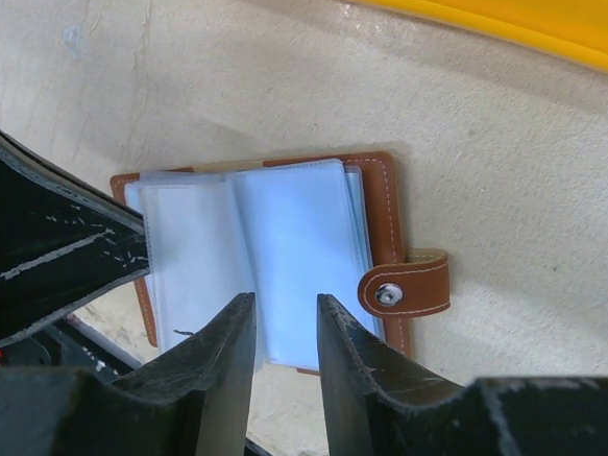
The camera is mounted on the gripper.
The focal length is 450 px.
Seen from the camera, point column 537, row 88 lies at a depth of 15.0 centimetres.
Point column 489, row 68 lies at roughly 15.4 centimetres from the camera.
Seen from the camera, point column 443, row 7 lies at a depth of 12.4 centimetres.
